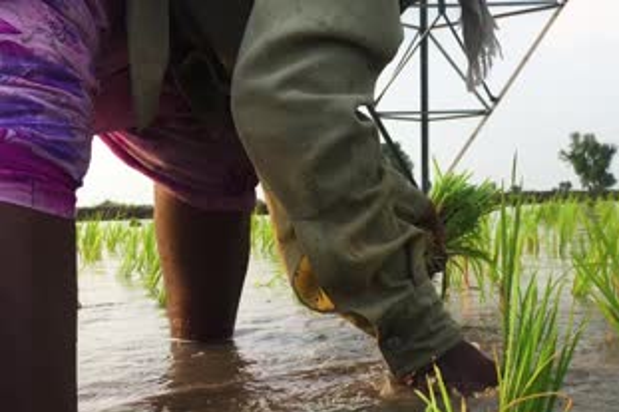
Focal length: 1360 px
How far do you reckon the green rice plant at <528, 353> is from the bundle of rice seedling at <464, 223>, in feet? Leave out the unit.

3

